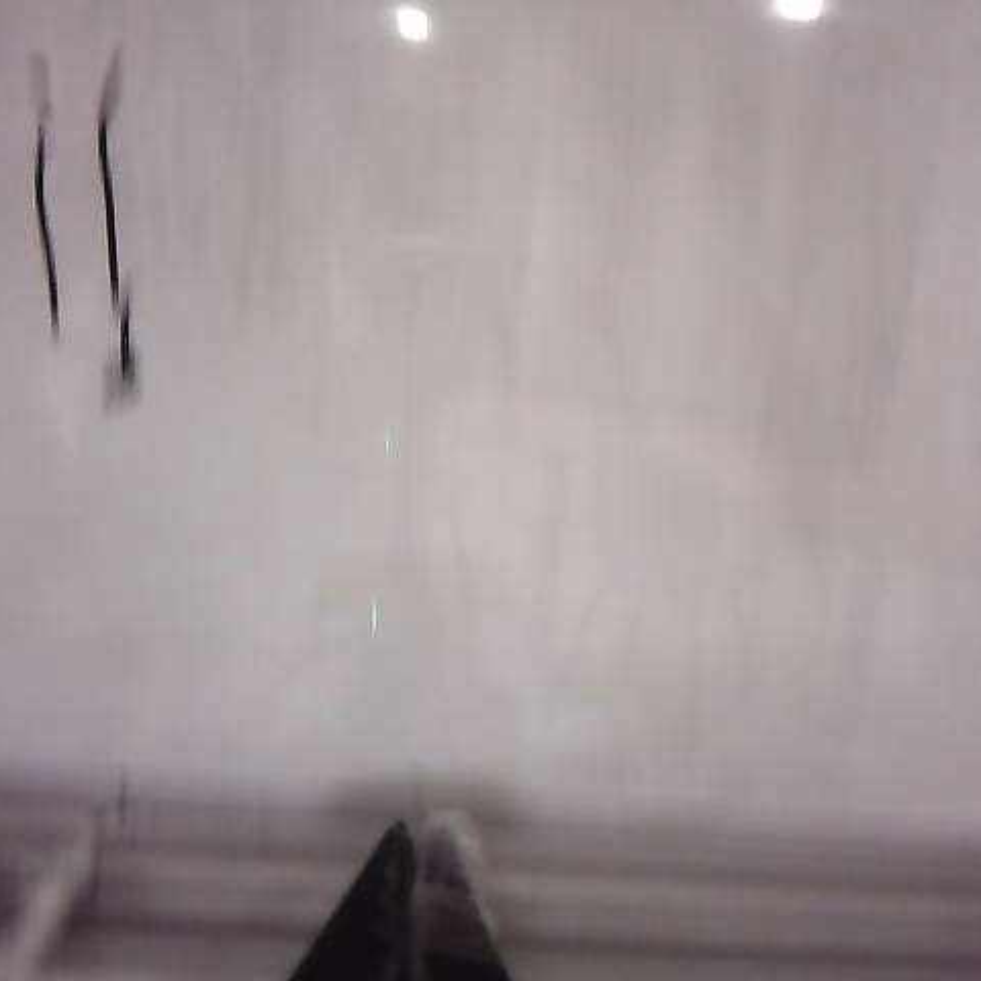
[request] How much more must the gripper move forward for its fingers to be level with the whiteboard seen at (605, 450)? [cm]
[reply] 29.3 cm
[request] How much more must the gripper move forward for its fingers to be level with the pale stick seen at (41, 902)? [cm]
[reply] 17.3 cm
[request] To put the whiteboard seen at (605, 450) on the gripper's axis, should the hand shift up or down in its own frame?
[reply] Down
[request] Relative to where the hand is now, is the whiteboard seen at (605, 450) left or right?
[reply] Right
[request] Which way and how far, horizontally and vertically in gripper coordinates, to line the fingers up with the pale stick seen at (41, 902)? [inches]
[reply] 7.1 in left; 10.5 in down
